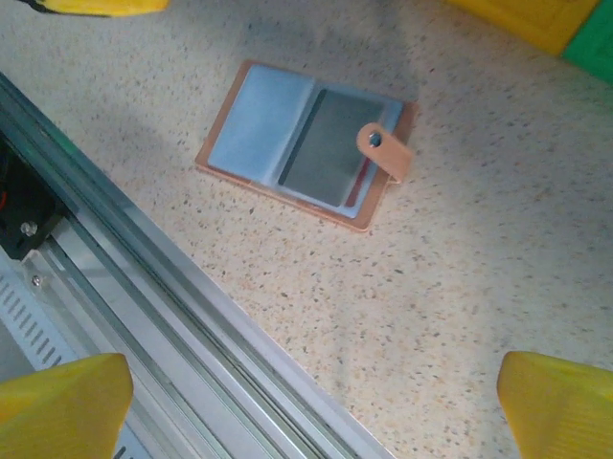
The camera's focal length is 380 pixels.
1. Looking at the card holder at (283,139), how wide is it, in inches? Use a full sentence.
The true width of the card holder at (283,139) is 4.0 inches.
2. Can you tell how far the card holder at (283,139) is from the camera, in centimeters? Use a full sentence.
The card holder at (283,139) has a depth from the camera of 29.8 centimeters.
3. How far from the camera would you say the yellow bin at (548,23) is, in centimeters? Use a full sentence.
The camera sees the yellow bin at (548,23) at a depth of 23.2 centimeters.
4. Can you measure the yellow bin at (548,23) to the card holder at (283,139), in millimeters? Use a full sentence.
The card holder at (283,139) lies at a distance from the yellow bin at (548,23) of about 190 millimeters.
